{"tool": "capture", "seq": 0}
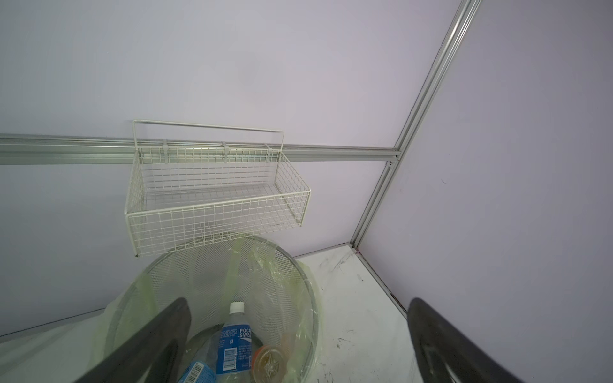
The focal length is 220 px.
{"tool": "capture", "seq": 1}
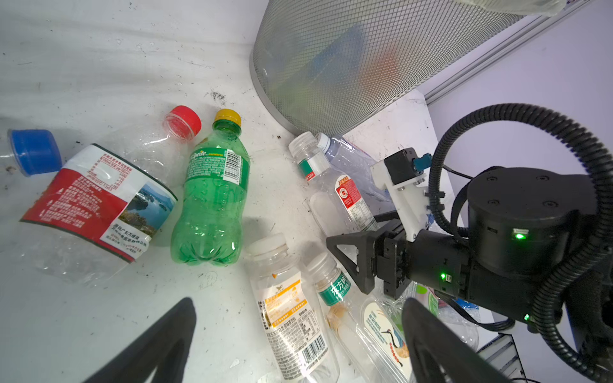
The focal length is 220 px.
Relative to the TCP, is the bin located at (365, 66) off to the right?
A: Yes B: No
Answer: A
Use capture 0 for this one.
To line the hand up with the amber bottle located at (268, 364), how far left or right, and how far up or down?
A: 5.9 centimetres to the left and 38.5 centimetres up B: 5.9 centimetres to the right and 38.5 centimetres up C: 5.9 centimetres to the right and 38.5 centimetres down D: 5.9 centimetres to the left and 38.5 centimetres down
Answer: D
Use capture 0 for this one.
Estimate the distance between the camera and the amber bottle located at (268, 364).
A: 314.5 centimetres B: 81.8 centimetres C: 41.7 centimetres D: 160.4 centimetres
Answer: C
